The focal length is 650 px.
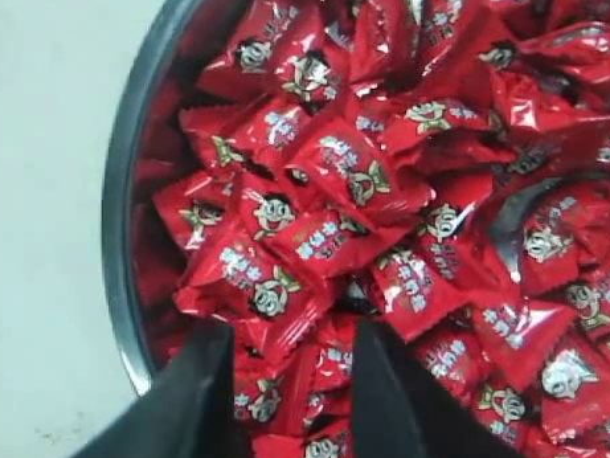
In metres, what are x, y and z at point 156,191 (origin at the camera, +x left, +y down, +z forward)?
(0.046, -0.012, 0.203)

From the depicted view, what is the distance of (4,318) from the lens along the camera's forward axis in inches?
9.62

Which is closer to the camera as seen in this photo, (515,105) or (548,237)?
(515,105)

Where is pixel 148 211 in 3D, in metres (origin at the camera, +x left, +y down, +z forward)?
(0.048, -0.006, 0.200)

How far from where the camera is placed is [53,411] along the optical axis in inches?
9.72

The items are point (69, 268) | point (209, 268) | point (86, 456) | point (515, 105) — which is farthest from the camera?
point (69, 268)

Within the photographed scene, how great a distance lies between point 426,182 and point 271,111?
0.175 ft

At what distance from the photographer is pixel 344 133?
18.5 cm

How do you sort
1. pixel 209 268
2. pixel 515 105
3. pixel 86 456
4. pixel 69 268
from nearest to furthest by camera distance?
pixel 86 456, pixel 515 105, pixel 209 268, pixel 69 268

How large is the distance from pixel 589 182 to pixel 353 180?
0.073 m

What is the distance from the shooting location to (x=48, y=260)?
239 mm

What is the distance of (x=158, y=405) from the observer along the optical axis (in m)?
0.086

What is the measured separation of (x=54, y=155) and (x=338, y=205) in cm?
11.1

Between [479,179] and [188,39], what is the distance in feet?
0.312

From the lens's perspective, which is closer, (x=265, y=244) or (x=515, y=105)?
(x=515, y=105)

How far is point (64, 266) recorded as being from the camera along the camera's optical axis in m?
0.238

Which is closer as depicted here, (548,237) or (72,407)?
(548,237)

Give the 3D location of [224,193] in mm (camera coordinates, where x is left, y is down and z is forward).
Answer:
(25, -11, 204)

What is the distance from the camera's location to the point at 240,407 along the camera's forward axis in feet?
0.639

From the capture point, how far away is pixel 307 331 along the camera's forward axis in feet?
0.662

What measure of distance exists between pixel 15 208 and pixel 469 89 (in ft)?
0.538

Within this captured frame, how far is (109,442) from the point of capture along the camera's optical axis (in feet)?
0.255
